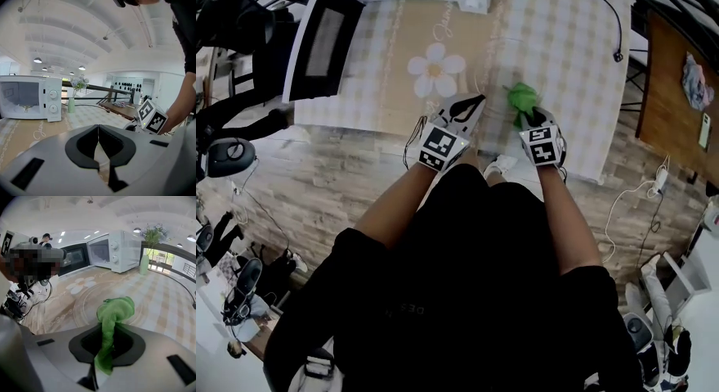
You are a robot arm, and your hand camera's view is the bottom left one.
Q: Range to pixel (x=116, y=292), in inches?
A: 8.9 inches
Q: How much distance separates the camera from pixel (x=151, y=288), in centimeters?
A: 20.2 centimeters
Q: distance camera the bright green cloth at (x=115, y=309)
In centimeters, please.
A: 9.9 centimeters
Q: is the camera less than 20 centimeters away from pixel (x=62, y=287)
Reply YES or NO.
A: NO
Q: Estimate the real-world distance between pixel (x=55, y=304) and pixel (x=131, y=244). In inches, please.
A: 20.5 inches
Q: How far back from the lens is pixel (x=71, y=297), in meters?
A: 0.255 meters
